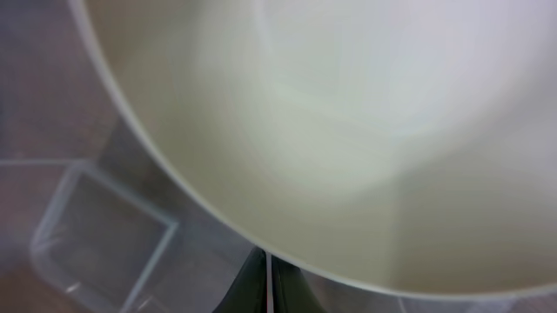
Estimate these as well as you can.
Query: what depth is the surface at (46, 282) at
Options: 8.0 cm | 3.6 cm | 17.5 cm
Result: 17.5 cm
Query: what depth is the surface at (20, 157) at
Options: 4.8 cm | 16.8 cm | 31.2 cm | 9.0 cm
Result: 16.8 cm
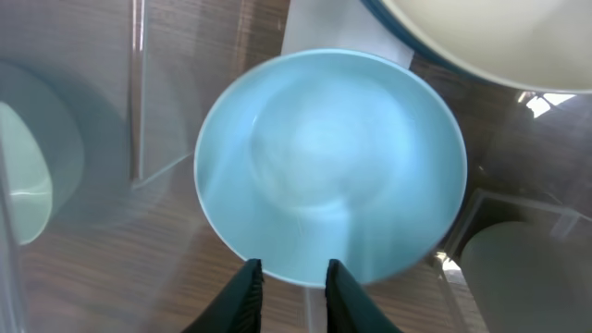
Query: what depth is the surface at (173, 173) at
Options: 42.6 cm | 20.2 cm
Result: 20.2 cm
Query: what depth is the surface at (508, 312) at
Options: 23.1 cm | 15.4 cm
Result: 15.4 cm
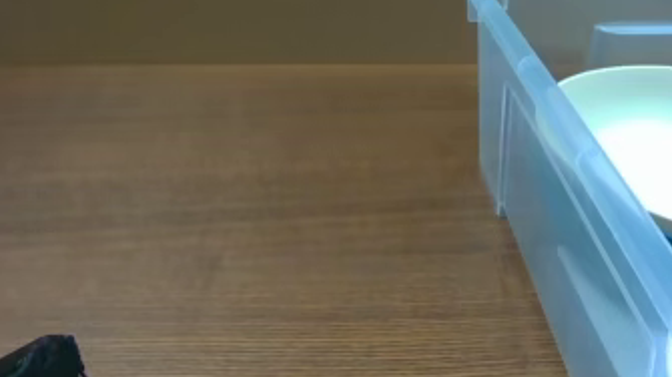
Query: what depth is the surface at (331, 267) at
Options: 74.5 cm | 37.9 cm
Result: 37.9 cm
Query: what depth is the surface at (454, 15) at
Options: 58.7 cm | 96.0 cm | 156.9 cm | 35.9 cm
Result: 58.7 cm
